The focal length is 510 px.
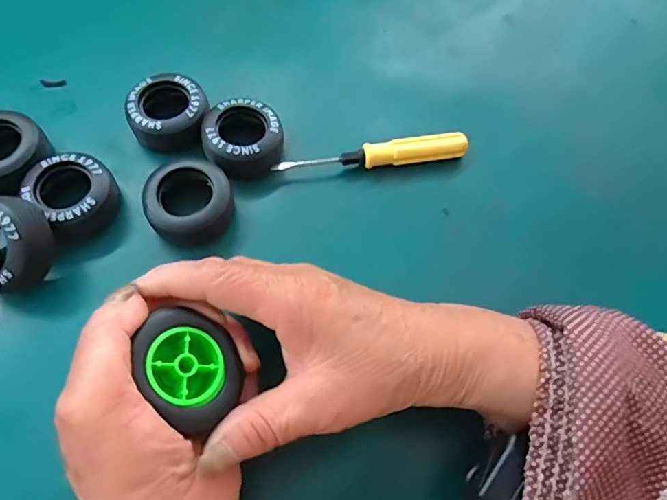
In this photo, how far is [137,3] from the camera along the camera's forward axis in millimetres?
419

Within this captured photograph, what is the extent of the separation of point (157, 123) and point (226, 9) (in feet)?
0.553

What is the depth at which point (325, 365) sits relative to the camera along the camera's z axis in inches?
8.00

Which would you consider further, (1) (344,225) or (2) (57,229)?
(1) (344,225)

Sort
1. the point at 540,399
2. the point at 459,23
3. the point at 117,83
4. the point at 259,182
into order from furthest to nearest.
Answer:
1. the point at 459,23
2. the point at 117,83
3. the point at 259,182
4. the point at 540,399

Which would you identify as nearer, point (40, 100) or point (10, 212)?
point (10, 212)

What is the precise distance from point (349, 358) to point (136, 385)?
8.1 cm

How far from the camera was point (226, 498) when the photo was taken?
8.23 inches

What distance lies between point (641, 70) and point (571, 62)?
0.061 metres

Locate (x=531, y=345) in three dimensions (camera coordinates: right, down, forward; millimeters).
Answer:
(86, 42, 223)

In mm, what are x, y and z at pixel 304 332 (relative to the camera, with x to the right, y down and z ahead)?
(-12, 33, 205)

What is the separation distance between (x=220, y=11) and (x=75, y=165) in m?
0.205

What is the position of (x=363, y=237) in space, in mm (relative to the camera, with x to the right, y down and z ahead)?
(21, -9, 357)

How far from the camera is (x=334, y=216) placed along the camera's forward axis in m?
0.345

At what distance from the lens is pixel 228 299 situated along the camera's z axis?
20.7 cm

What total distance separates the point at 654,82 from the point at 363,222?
250 millimetres

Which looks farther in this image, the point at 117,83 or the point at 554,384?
the point at 117,83

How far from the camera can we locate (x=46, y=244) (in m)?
0.274

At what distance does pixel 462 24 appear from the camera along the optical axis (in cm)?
39.2

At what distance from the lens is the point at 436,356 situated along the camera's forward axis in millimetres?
211

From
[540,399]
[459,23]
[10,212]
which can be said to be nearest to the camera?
[540,399]

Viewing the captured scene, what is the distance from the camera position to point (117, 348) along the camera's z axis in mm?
188

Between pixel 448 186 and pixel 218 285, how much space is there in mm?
201
